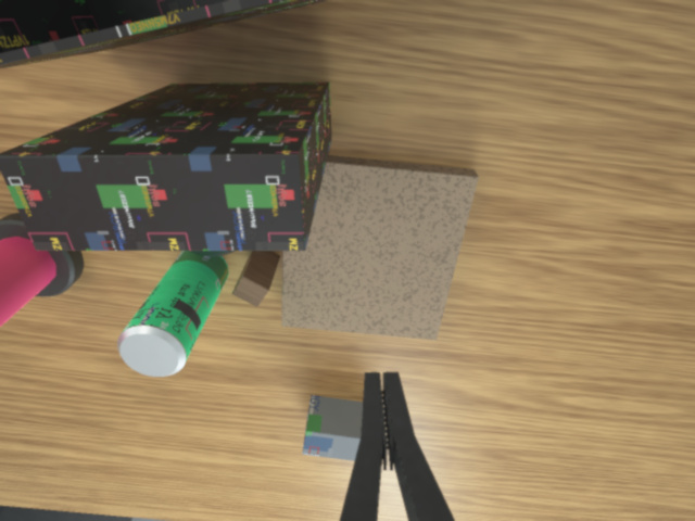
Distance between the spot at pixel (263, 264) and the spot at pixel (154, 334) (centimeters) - 12.0 cm
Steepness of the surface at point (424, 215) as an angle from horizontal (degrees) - 0°
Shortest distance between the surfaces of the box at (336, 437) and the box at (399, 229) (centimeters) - 12.4 cm
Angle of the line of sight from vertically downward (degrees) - 31°
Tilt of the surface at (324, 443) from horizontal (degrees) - 0°
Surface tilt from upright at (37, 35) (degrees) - 0°
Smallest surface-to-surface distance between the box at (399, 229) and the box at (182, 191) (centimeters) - 1.0 cm
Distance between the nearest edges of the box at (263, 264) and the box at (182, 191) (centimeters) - 10.3 cm
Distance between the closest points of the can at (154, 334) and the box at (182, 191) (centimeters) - 10.4 cm
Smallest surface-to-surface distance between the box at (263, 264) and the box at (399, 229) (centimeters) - 0.5 cm
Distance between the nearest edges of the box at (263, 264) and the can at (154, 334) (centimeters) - 2.1 cm
